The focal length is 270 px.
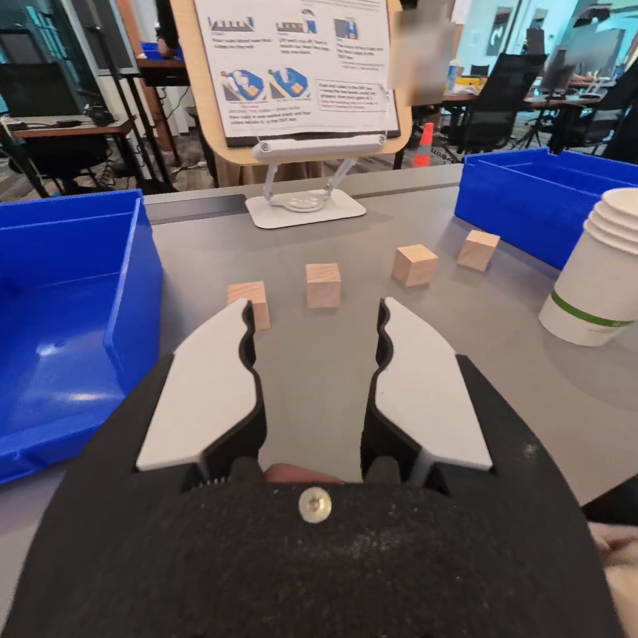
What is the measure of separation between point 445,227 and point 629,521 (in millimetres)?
448

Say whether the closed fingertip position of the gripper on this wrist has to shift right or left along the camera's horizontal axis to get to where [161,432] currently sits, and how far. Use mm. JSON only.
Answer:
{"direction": "left", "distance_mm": 37}

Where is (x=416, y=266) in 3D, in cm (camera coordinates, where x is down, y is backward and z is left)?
(-6.6, -34.0, -12.3)

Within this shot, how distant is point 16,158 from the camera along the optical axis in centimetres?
87.6

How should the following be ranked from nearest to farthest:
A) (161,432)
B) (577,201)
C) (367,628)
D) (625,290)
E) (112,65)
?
(367,628)
(161,432)
(625,290)
(577,201)
(112,65)

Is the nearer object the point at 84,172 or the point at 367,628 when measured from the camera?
the point at 367,628

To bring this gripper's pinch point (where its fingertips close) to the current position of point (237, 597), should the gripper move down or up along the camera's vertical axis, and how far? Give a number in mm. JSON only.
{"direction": "down", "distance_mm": 50}

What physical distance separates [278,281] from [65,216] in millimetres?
263

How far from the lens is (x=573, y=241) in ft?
1.177

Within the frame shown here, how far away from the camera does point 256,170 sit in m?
1.431

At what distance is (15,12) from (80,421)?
713.8 cm

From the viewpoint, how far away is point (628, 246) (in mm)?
214

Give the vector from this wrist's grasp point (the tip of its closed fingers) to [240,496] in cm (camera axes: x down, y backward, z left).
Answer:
(4.3, 9.3, 1.3)

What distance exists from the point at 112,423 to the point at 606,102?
13.408ft

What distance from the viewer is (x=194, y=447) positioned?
6.2 cm

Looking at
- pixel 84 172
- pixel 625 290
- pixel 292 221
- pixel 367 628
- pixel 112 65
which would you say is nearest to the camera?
pixel 367 628

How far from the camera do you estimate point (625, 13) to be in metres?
4.244

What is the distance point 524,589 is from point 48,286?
50.7cm

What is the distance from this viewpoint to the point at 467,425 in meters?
0.067

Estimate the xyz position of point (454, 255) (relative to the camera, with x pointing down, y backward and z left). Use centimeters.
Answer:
(-10.0, -41.9, -21.2)

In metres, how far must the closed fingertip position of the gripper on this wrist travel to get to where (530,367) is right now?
0.246

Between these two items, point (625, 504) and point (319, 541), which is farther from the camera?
point (625, 504)

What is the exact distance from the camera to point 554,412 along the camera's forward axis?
0.227 metres

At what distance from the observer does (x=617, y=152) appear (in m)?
1.605

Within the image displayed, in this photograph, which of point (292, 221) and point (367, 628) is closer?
point (367, 628)

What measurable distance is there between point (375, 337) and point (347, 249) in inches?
7.65

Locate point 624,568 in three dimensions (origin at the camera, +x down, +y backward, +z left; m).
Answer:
(0.188, -0.201, -0.229)
